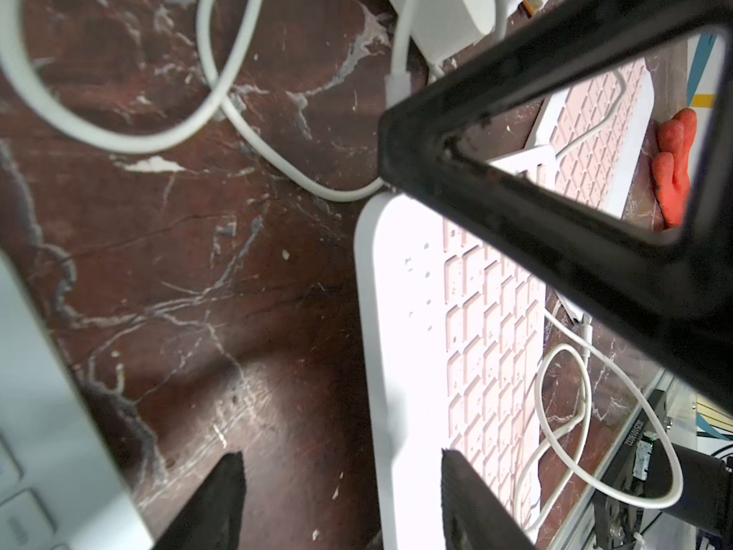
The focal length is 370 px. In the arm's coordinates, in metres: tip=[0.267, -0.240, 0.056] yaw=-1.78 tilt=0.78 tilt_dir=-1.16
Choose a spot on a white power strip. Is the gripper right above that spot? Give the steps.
White power strip: pixel (456, 11)
Where the gripper would land: (268, 411)
Gap right in the image ≈ 0.064 m
Gap up in the image ≈ 0.133 m
Image right, in the arm's axes = (cos(yaw), sin(yaw)) = (cos(-1.78), sin(-1.78)) = (-0.208, -0.978)
Image up, in the arm's axes = (-sin(yaw), cos(yaw)) = (0.978, -0.208)
Move = gap right × image right + gap up × image up = 0.064 × (-0.208, -0.978) + 0.133 × (0.978, -0.208) = (0.117, -0.090) m
Goal = tip + move = (0.267, -0.240) + (0.117, -0.090) = (0.384, -0.330) m
Length of the move = √(0.117² + (-0.090)²) = 0.148 m
Lined up (within 0.02 m)? 0.148 ≥ 0.02, so no
